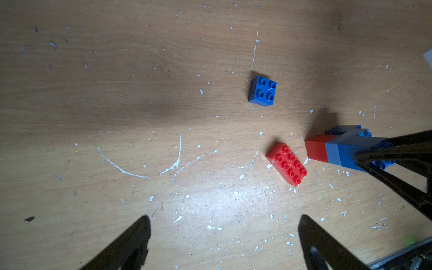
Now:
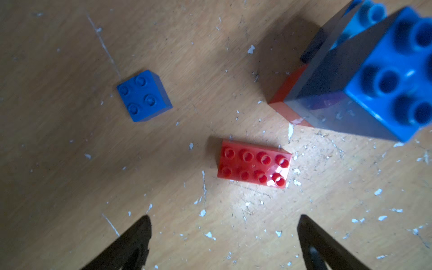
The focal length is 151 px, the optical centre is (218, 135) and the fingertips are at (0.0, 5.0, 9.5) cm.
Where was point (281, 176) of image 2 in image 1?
[298, 179]
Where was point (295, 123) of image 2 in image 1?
[312, 158]
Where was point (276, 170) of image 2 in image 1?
[298, 174]
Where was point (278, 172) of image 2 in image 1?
[298, 176]
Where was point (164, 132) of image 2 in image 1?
[253, 115]
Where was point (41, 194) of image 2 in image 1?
[148, 88]
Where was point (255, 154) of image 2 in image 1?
[295, 160]
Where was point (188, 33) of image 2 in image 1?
[293, 81]
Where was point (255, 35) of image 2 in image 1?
[315, 106]
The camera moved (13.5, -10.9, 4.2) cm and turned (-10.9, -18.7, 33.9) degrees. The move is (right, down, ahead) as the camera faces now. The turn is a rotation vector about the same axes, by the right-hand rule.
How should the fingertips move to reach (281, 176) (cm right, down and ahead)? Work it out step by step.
In image 1: (298, 179)
Lens distortion: small
Corrected for the turn = (298, 179) rotated by (10.9, 18.7, -33.9) degrees = (381, 75)
Parallax in y = 75 - 176 = -101 px
Pixels from centre = 75 - 135 = -60 px
Depth = (focal length * move down - pixels from centre * move ahead) / parallax = (151 * (-10.9) - (-60) * 4.2) / (-101) = (-1645.9 - (-252)) / (-101) = -1393.9 / (-101) = 13.8 cm
Right of the camera ~ 5.7 cm
Down from the camera ~ 3.5 cm
Offset = (right, down, depth) - fingertips = (5.7, 3.5, 13.8) - (0.0, 5.0, 9.5) = (5.7, -1.5, 4.3) cm
Between the fingers? no
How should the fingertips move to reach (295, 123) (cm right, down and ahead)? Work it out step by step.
In image 1: (312, 158)
Lens distortion: small
Corrected for the turn = (312, 158) rotated by (10.9, 18.7, -33.9) degrees = (389, 38)
Parallax in x = 389 - 295 = 94 px
Pixels from centre = 389 - 218 = 171 px
Depth = (focal length * move right - pixels from centre * move ahead) / parallax = (151 * 13.5 - 171 * 4.2) / 94 = (2038.5 - 718.2) / 94 = 1320.3 / 94 = 14.0 cm
Right of the camera = (x - centre x) * depth / focal length = (295 - 218) * 14.0 / 151 = 7.1 cm
Down from the camera = (y - centre y) * depth / focal length = (123 - 135) * 14.0 / 151 = -1.1 cm
Offset = (right, down, depth) - fingertips = (7.1, -1.1, 14.0) - (0.0, 5.0, 9.5) = (7.1, -6.1, 4.5) cm
Between the fingers? no
